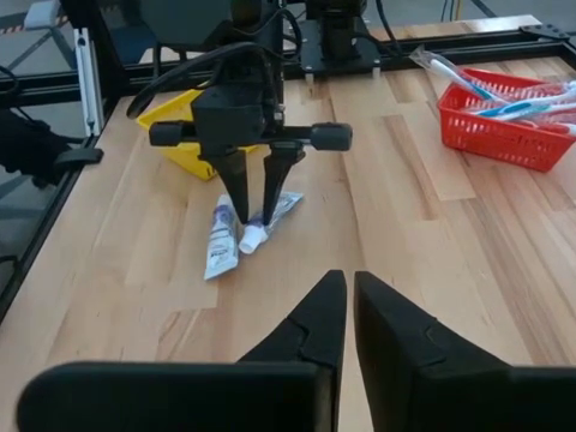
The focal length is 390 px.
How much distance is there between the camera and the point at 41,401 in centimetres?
3.7

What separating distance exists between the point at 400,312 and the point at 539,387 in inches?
1.69

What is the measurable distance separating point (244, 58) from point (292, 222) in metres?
0.174

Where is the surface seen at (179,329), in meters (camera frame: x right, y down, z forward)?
(-0.092, 0.097, 0.338)

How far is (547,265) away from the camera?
336 mm

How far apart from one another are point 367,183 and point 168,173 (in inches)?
9.62

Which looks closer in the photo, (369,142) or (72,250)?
(72,250)

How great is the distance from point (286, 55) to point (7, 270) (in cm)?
49.7

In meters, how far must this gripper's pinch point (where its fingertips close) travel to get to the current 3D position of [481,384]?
0.069

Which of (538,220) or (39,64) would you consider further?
(39,64)

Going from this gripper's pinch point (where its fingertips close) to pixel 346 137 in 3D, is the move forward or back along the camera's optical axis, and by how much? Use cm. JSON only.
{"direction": "forward", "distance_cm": 21.5}

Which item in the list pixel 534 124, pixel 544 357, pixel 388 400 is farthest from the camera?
pixel 534 124

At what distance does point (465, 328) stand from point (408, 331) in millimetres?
278

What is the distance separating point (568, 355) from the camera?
27.9 cm

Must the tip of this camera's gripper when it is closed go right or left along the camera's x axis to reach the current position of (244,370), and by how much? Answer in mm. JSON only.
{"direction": "left", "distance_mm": 23}

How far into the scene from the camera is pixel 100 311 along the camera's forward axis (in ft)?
1.185

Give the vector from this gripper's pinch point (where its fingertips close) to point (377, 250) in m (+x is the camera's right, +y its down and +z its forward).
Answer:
(0.068, 0.014, 0.265)

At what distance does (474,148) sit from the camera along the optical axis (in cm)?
44.6

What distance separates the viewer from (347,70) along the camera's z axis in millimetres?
605

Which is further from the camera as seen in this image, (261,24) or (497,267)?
(497,267)

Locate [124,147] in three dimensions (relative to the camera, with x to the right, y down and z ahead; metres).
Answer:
(-0.220, -0.093, 0.543)

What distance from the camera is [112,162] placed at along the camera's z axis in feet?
1.711

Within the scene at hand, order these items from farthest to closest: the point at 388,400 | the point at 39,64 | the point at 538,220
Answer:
the point at 39,64 → the point at 538,220 → the point at 388,400

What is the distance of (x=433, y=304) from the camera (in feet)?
1.063

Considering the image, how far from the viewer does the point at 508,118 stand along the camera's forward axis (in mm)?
422

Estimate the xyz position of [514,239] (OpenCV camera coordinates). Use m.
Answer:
(0.221, 0.023, 0.361)

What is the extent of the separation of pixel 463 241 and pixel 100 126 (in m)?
0.513
